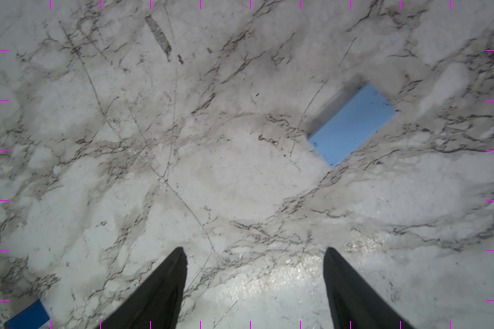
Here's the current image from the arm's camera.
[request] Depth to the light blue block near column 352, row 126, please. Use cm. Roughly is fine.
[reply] 15
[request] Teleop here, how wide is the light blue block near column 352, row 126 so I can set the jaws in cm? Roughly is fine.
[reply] 3
